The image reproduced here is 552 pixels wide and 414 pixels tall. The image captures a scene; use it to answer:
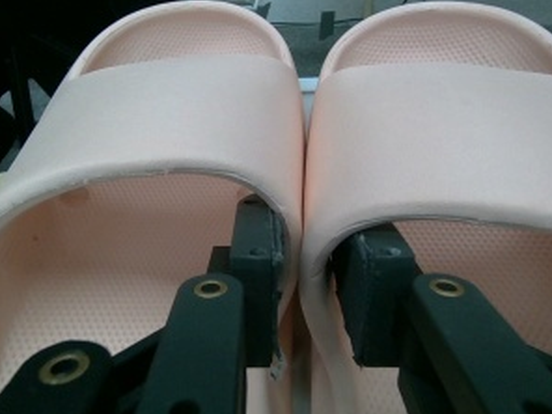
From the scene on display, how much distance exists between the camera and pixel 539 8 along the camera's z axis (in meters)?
1.66

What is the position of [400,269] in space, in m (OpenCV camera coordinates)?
(0.023, 0.012, 0.076)

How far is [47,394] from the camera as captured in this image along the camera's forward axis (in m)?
0.05

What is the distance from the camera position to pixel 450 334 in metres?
0.06

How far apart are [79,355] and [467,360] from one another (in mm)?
55

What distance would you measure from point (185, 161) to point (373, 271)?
0.05 m

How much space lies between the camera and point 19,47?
3.723 ft

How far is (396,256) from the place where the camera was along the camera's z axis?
0.08 m

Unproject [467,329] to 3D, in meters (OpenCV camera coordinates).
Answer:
(0.029, 0.018, 0.061)

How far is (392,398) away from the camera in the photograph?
0.382 feet

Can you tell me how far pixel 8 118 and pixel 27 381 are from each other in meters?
1.48

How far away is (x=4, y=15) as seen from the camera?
41.95 inches

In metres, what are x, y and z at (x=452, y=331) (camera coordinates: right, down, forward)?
(0.026, 0.019, 0.061)

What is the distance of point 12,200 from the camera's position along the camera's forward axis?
0.297 feet

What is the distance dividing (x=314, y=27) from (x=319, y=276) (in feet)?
4.88

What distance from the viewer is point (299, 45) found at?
4.567ft

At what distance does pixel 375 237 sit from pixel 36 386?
0.06 m
